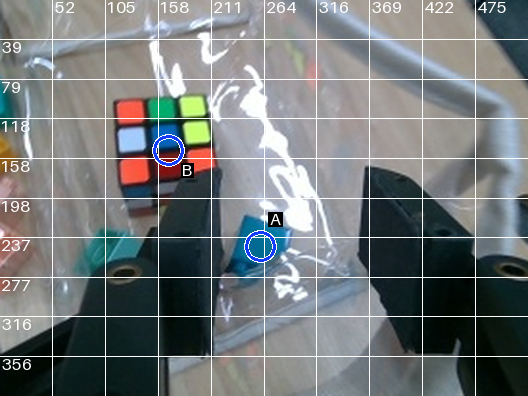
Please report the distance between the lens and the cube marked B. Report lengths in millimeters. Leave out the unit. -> 237
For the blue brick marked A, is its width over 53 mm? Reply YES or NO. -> NO
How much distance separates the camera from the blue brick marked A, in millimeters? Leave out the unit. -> 252
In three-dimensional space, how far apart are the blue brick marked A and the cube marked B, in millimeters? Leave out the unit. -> 79
